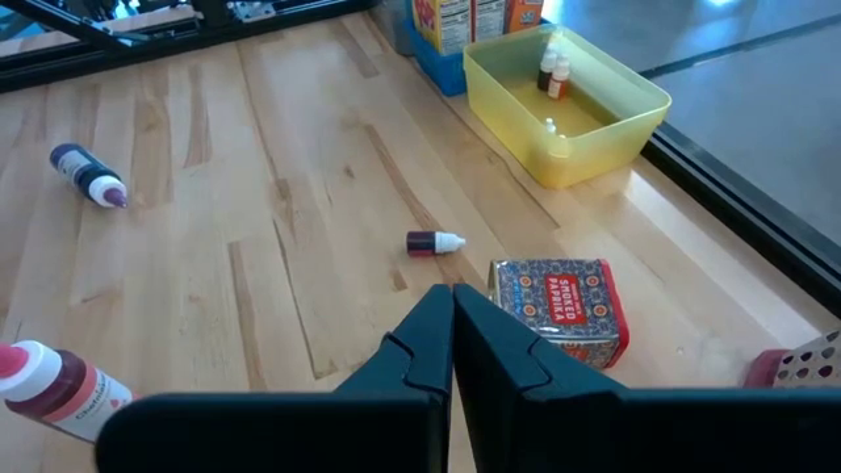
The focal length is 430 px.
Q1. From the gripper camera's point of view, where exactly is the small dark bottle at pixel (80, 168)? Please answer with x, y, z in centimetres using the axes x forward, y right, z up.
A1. [40.6, -32.3, 6.6]

